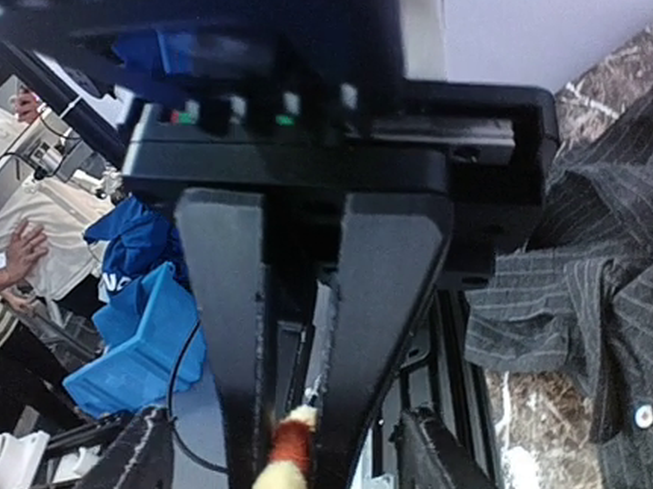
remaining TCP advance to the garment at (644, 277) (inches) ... 4.2
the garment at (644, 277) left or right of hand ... right
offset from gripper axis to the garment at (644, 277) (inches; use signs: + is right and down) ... [7.0, 2.1]
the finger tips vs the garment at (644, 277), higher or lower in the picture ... lower
